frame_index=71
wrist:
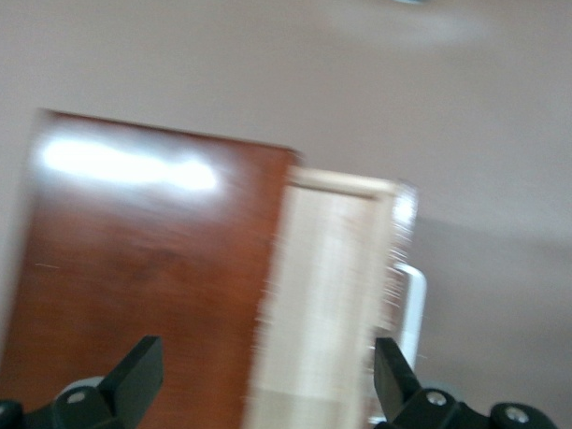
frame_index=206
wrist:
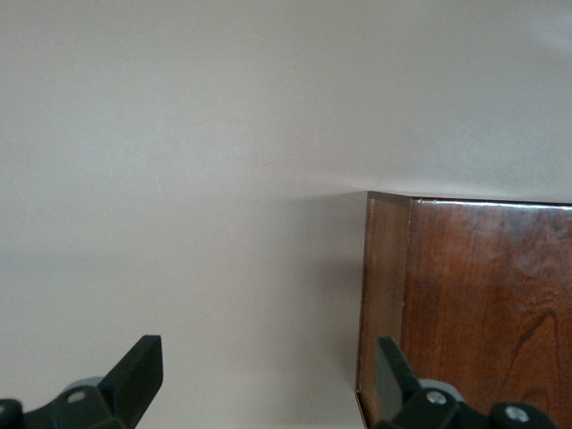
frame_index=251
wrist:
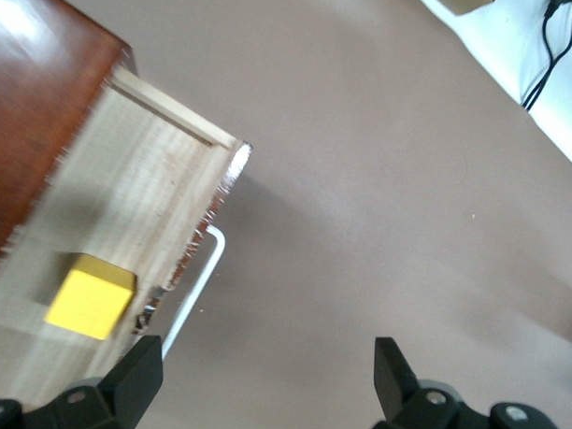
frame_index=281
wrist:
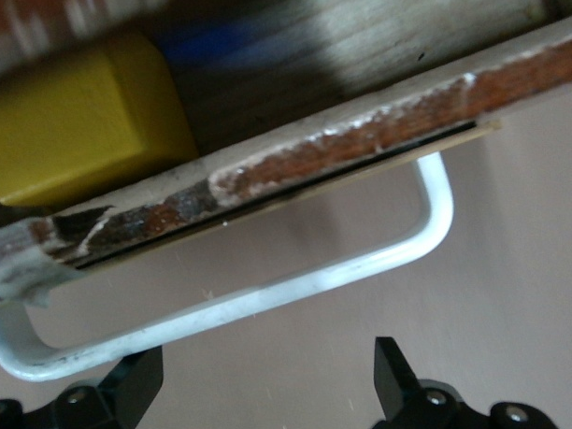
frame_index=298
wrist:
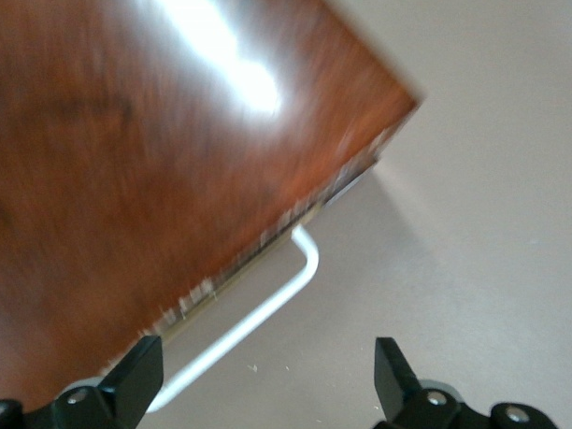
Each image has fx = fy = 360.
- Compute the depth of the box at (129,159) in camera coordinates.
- 18.8 cm.
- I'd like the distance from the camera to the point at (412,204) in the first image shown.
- 52.2 cm.
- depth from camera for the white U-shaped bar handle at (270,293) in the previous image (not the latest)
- 14.0 cm.
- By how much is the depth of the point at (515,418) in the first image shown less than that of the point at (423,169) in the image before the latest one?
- 4.7 cm.
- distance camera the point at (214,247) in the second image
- 59.3 cm.
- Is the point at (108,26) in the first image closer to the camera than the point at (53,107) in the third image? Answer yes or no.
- No.
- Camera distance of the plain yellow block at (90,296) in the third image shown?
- 29.6 cm.
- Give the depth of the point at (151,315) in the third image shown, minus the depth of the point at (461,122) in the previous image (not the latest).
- 20.7 cm.
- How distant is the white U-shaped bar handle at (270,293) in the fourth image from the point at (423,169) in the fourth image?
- 7.6 cm.
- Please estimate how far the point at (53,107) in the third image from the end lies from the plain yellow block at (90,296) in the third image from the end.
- 15.0 cm.
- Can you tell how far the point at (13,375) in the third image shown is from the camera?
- 33.5 cm.
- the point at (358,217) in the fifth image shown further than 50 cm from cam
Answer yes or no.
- No.
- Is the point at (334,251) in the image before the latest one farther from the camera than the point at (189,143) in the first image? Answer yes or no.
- No.
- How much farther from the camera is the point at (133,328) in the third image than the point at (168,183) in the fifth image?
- 12.6 cm.
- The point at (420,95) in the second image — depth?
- 56.7 cm.
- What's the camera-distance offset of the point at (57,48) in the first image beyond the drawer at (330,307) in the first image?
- 19.6 cm.
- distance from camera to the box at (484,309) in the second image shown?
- 37.8 cm.
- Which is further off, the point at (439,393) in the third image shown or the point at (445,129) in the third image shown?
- The point at (445,129) in the third image shown.
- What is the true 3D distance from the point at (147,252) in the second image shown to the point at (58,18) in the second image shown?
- 38.9 cm.
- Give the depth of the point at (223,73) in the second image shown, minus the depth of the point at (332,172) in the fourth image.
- 45.8 cm.
